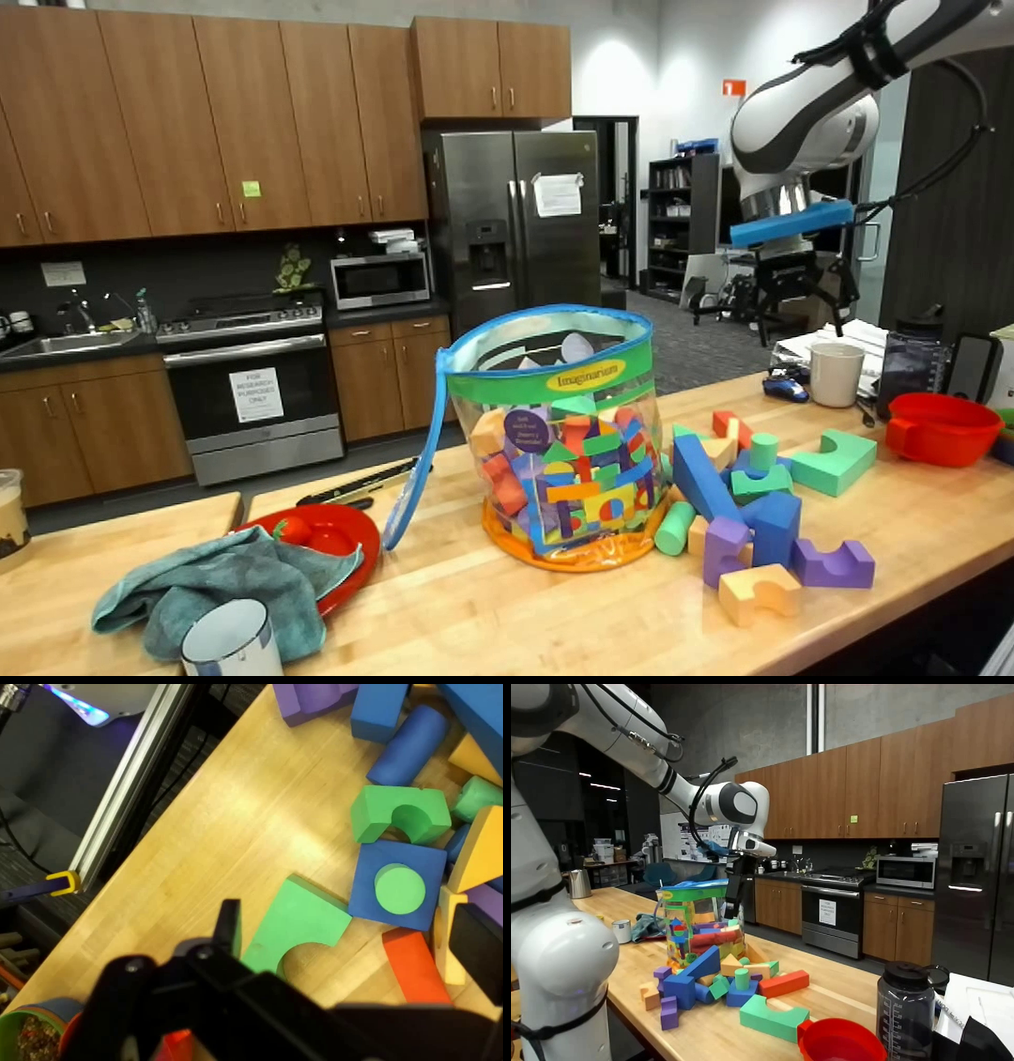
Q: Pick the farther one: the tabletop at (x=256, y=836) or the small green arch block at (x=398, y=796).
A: The tabletop.
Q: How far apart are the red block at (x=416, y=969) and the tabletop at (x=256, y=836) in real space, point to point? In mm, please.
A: 208 mm.
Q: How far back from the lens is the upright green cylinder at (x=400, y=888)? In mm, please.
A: 300 mm.
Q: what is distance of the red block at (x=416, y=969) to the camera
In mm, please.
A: 351 mm.
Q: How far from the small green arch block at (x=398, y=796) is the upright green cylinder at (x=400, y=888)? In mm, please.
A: 83 mm.
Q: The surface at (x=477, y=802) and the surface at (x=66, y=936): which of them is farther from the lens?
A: The surface at (x=66, y=936).
